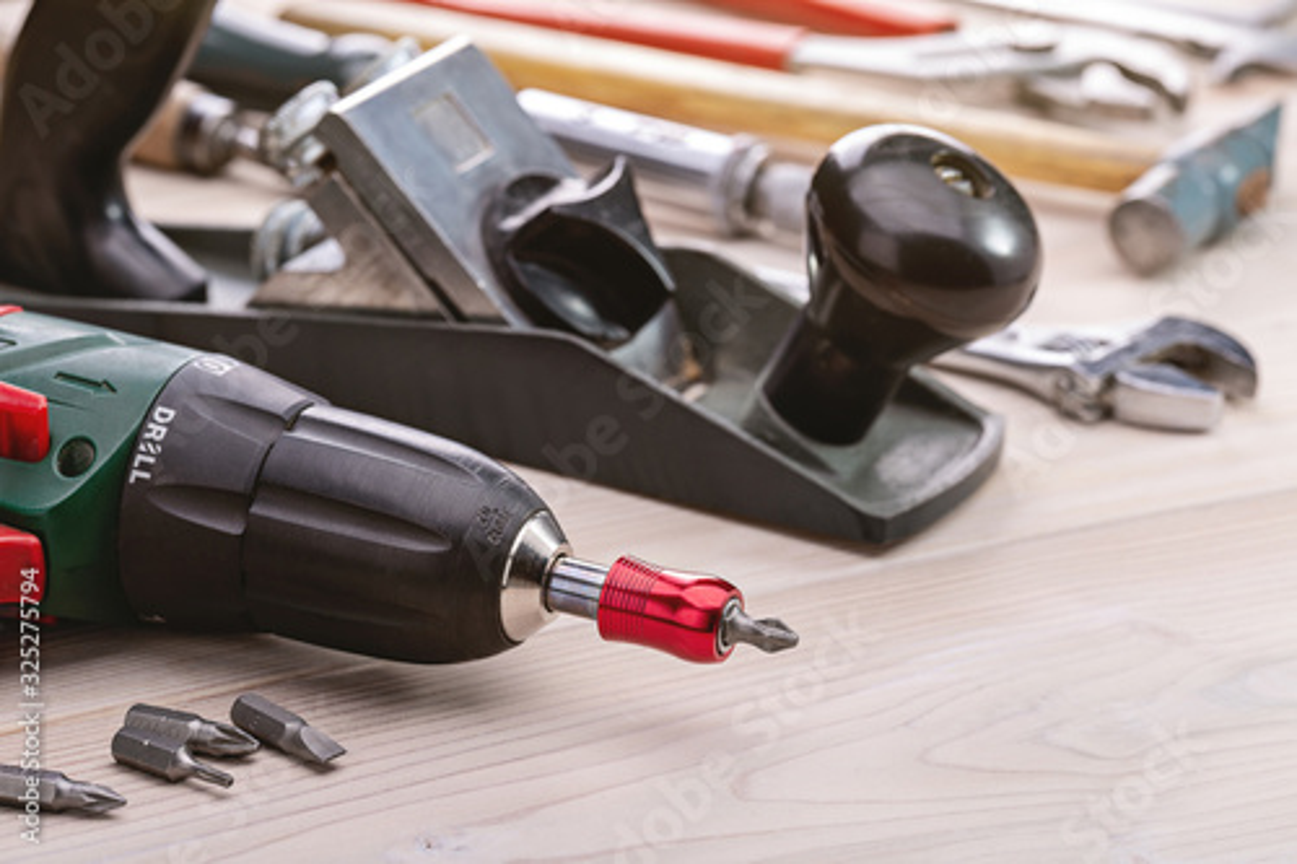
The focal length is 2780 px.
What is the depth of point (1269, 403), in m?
0.678
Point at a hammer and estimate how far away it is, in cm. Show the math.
Position in the image: (1197, 193)
Opposite edges: (1119, 252), (1282, 112)
Apparent span = √((1282 - 1119)² + (252 - 112)²) = 215 px
Real span ≈ 5.9 cm
Distance = focal length · real span / apparent span = 2780 · 5.9 / 215 = 76.3 cm
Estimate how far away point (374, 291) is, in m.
0.633
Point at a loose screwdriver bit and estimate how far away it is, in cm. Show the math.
Position in the image: (193, 730)
Opposite edges: (128, 712), (260, 745)
Apparent span = √((260 - 128)² + (745 - 712)²) = 136 px
Real span ≈ 2.5 cm
Distance = focal length · real span / apparent span = 2780 · 2.5 / 136 = 51.1 cm
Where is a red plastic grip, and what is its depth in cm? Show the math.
Position in the image: (665, 611)
Opposite edges: (600, 595), (732, 647)
Apparent span = √((732 - 600)² + (647 - 595)²) = 142 px
Real span ≈ 2.6 cm
Distance = focal length · real span / apparent span = 2780 · 2.6 / 142 = 50.9 cm
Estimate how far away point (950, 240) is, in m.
0.570
